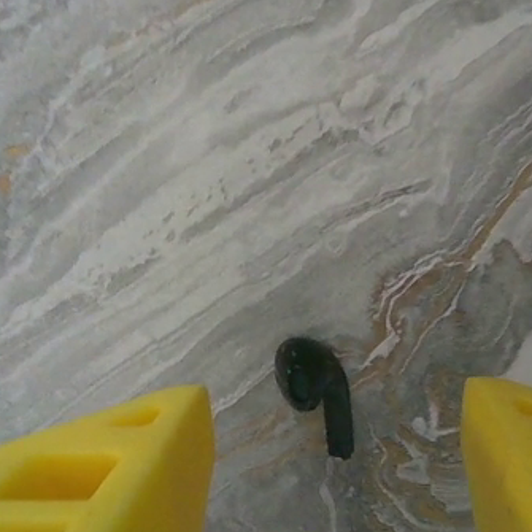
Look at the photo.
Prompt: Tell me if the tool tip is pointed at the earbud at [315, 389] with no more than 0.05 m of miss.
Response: yes

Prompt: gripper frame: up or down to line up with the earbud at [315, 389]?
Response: Down.

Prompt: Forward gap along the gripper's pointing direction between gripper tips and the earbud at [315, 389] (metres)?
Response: 0.030 m.

